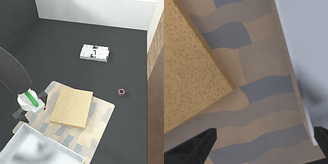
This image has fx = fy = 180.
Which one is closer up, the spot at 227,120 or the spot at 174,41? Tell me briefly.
Closer: the spot at 174,41
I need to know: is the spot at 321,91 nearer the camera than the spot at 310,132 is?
No.
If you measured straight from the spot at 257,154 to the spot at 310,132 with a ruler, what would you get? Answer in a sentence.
They're about 10.1 centimeters apart.
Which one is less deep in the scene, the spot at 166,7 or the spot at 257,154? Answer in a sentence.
The spot at 166,7 is in front.
